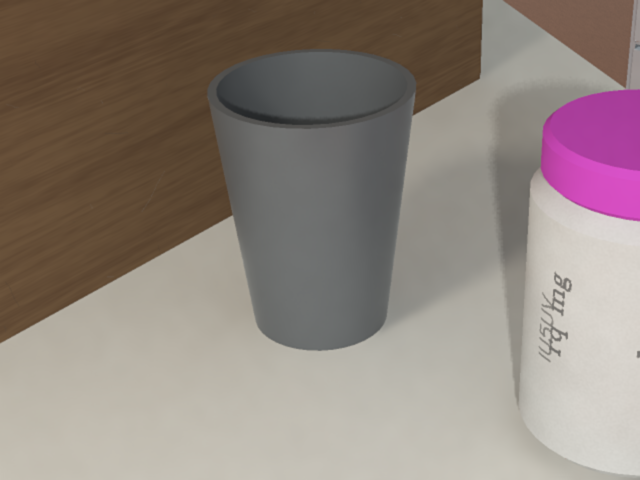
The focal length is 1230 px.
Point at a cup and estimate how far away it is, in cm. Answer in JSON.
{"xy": [315, 187], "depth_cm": 40.0}
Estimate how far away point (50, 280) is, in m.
0.462
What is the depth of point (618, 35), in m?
3.005
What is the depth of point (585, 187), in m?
0.334
